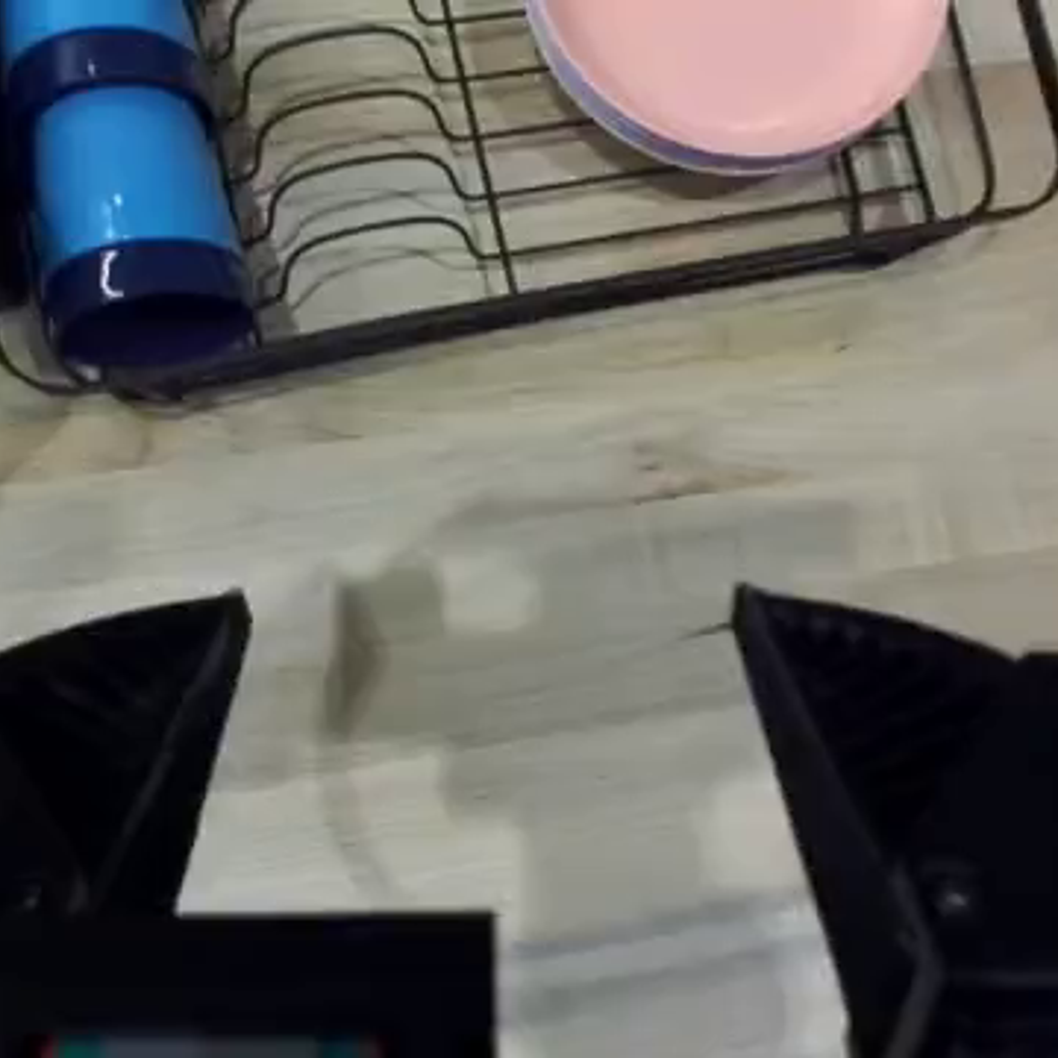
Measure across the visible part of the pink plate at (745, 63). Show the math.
Actual span ~ 13.7 cm
Opposite edges: (565, 88), (909, 88)
Span in the image = 909 - 565 = 344 px
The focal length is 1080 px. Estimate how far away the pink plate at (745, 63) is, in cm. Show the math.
Depth = focal length * actual span / span in the image = 1080 * 13.7 / 344 = 43.0 cm
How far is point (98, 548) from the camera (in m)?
0.446
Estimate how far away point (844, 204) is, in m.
0.485
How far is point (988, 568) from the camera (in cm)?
47.3
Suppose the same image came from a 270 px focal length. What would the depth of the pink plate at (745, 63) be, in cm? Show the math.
Depth = focal length * actual span / span in the image = 270 * 13.7 / 344 = 10.8 cm
